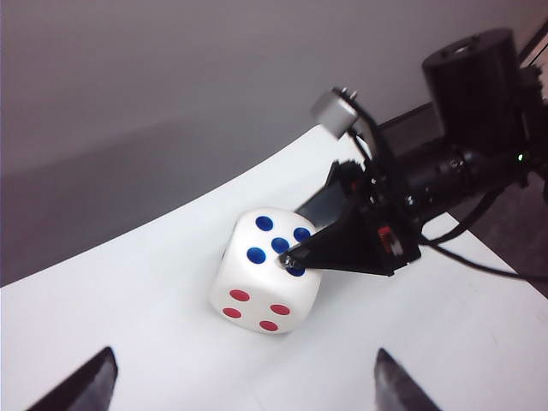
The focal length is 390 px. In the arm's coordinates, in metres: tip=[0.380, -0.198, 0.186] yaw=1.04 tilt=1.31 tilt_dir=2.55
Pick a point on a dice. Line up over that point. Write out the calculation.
Dice: at (265, 297)
Where the gripper would land: below the image
Gap right in the image ~ 0.036 m
Gap up in the image ~ 0.121 m
Image right, in the arm's axes = (cos(yaw), sin(yaw)) = (cos(1.04), sin(1.04)) = (0.506, 0.862)
Image up, in the arm's axes = (-sin(yaw), cos(yaw)) = (-0.862, 0.506)
Move = gap right * image right + gap up * image up = 0.036 * (0.506, 0.862) + 0.121 * (-0.862, 0.506) = (-0.086, 0.092) m
Target = tip + move = (0.380, -0.198) + (-0.086, 0.092) = (0.294, -0.106) m
Length of the move = sqrt((-0.086)**2 + 0.092**2) = 0.126 m
Lined up before the move (within 0.02 m)? 0.126 >= 0.02, so no
